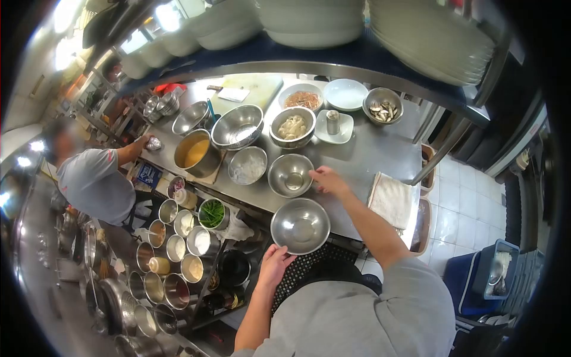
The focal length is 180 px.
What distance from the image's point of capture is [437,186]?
1205 mm

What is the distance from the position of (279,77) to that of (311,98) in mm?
278

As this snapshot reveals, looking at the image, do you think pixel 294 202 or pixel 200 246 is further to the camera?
pixel 200 246

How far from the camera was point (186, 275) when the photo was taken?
24.05 inches

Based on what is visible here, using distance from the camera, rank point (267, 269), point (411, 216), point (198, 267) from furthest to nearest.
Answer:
point (198, 267) > point (411, 216) > point (267, 269)

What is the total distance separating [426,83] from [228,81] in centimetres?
108.1

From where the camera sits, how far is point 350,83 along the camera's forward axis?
0.705 m

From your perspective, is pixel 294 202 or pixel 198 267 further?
pixel 198 267

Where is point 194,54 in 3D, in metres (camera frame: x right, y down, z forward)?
(-0.270, -0.412, 0.448)

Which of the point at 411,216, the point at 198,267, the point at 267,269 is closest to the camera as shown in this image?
the point at 267,269

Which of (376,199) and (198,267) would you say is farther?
(198,267)

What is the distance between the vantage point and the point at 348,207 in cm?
44.0

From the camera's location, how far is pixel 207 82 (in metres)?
1.150

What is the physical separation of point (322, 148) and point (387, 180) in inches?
11.46

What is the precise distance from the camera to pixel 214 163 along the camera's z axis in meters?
0.757

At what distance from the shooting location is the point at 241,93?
0.897 meters

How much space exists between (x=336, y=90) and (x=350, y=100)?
0.080 metres

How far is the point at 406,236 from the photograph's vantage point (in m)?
0.477

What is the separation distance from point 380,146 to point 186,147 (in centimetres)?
82.7

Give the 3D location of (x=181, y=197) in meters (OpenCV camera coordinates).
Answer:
(-0.373, 0.065, 0.642)

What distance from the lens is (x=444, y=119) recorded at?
3.191ft

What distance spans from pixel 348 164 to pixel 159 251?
91.0cm

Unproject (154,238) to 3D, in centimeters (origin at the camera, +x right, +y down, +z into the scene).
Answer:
(-66.1, 31.5, 79.2)
